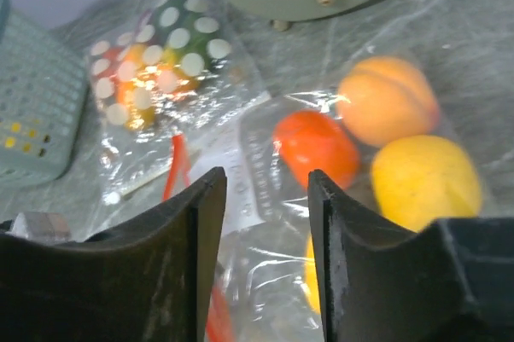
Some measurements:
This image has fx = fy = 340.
Operator: With a dark bar growing down from the image's top, would the yellow fruit at pixel (425, 180) stay uncovered longer than the orange fruit at pixel (386, 103)?
Robot: Yes.
Operator: Measuring distance in pixels from the image's bottom edge, which of the orange fruit at pixel (386, 103) or the yellow fruit at pixel (425, 180) is farther?
Robot: The orange fruit.
